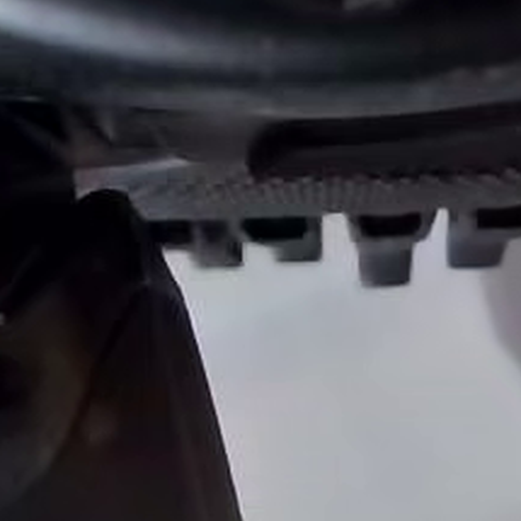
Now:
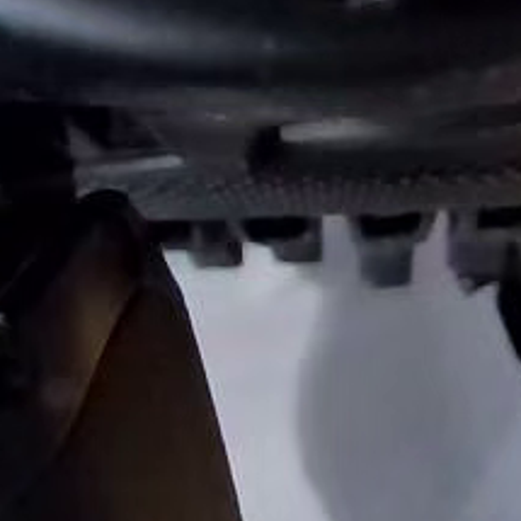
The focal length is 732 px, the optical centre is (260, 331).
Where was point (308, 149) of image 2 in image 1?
on the gripper
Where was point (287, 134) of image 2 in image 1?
on the gripper
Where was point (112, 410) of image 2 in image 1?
on the gripper
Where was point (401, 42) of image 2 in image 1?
on the gripper
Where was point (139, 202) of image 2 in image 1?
on the gripper
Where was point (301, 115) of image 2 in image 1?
on the gripper
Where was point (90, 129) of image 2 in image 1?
on the gripper
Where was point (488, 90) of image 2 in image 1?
on the gripper
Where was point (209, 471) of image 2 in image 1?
on the gripper
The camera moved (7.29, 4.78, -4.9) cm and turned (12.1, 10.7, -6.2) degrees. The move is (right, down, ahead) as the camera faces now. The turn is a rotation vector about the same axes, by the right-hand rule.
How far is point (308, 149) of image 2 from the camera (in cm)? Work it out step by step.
In image 1: it moves with the camera, so can't triangulate
Depth ≈ 7.9 cm
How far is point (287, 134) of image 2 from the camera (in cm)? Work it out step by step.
In image 1: it moves with the camera, so can't triangulate
Depth ≈ 7.6 cm
